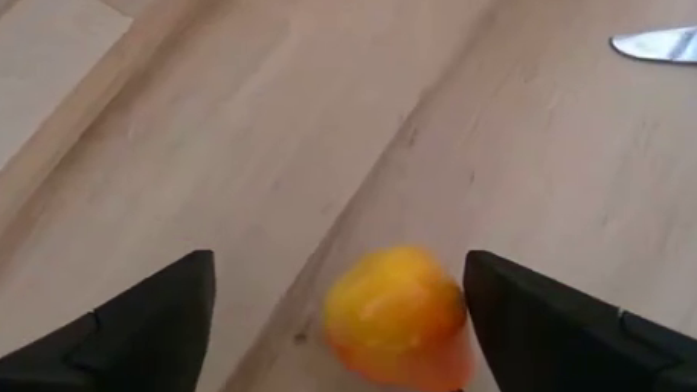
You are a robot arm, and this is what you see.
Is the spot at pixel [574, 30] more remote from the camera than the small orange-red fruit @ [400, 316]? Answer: Yep
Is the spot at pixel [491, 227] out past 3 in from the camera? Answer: Yep
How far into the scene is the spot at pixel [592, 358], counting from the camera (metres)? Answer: About 0.072 m.
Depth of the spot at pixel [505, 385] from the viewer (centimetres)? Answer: Around 9.5 cm.
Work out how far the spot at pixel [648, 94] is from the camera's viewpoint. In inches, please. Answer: Its depth is about 5.9 in.
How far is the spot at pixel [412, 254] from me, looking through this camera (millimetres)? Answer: I'd estimate 113 mm.
